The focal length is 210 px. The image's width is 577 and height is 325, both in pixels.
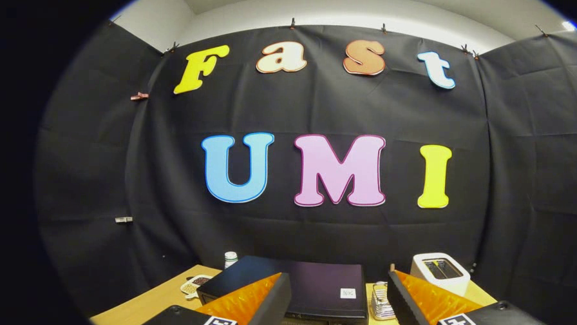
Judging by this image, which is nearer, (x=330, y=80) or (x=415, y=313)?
(x=415, y=313)

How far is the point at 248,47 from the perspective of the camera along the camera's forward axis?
3.309 ft

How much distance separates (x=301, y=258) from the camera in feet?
2.604

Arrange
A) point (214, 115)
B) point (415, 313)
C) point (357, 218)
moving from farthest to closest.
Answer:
1. point (214, 115)
2. point (357, 218)
3. point (415, 313)

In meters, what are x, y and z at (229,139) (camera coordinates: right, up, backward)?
(-0.267, 0.120, -0.920)

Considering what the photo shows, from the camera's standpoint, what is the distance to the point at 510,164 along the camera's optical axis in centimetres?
59.5

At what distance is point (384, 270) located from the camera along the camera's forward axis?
2.366ft

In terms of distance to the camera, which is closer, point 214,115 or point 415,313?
point 415,313

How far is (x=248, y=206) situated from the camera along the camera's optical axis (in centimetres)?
86.1

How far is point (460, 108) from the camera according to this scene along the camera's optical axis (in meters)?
0.787

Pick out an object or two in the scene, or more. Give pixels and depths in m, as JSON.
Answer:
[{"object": "black toaster oven", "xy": [304, 307], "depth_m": 0.273}, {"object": "white toaster", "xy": [440, 271], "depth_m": 0.358}]

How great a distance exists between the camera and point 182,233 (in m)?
0.892

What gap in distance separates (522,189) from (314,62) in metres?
1.235

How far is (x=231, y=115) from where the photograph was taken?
0.936m

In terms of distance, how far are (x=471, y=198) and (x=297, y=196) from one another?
32.51 inches

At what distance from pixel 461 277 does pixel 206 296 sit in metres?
0.575

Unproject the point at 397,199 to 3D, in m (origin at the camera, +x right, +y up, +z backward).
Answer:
(0.440, -0.170, -0.767)

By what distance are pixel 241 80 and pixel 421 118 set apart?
0.882 m
